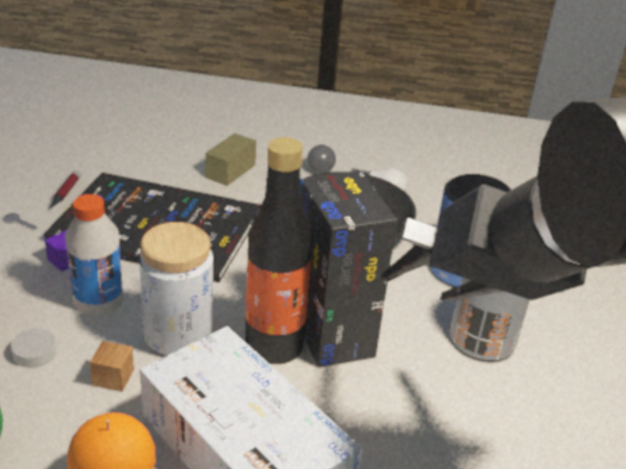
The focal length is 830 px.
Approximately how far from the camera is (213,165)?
1.08 metres

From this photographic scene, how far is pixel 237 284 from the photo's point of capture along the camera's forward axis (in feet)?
3.02

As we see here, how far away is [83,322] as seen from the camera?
85.0cm

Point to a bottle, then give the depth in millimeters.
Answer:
[94,258], 818 millimeters

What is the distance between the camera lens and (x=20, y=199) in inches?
40.62

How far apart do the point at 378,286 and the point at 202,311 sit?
0.17m

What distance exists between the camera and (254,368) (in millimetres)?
730

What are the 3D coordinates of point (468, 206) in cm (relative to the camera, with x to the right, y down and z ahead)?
(10.3, -1.9, 57.2)

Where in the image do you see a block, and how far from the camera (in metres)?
(112, 366), 0.757 metres

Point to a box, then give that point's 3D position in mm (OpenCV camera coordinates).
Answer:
(249, 437), at (-51, 164, 665)

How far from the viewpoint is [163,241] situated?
77.2cm

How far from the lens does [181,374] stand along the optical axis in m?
0.72

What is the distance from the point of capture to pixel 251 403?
2.281 ft

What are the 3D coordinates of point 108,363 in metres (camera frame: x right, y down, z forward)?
(-0.192, 0.121, 0.760)
